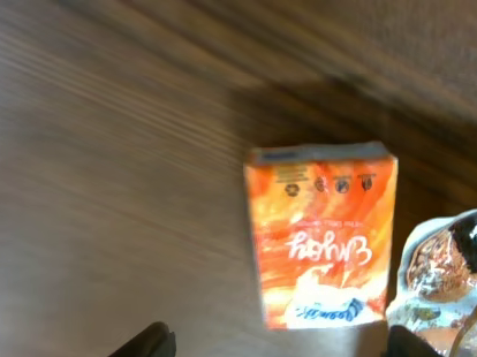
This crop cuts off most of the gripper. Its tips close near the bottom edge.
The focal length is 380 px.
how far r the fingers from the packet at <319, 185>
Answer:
0.054 m.
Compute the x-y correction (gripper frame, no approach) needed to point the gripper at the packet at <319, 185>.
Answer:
0.014 m to the right, 0.025 m up.
